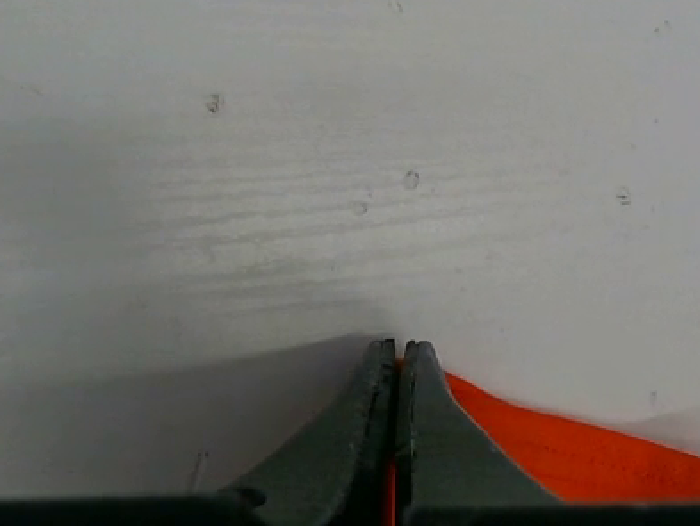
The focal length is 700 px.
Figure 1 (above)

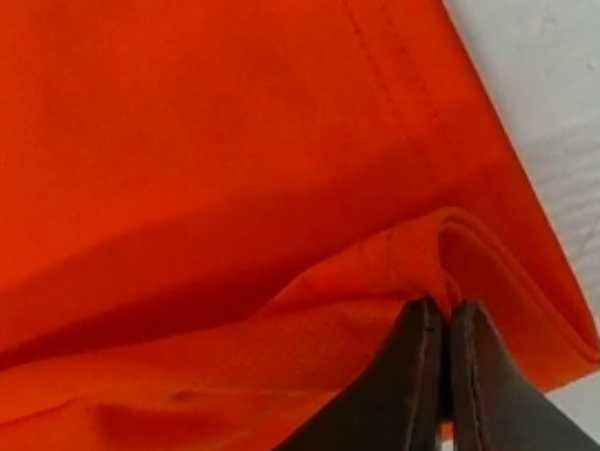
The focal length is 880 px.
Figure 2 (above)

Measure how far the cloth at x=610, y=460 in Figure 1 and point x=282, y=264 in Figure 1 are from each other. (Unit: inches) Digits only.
4

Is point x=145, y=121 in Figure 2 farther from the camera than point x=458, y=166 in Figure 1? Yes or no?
yes

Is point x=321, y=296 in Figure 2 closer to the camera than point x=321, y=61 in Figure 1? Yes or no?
no

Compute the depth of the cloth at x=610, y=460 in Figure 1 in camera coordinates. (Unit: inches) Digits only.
7

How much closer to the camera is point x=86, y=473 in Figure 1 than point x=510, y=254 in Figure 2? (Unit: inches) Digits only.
2

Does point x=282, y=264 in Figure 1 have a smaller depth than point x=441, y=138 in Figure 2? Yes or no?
yes

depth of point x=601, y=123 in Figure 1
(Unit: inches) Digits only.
7

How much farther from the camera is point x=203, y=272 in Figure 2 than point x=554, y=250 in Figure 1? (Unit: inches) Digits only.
1

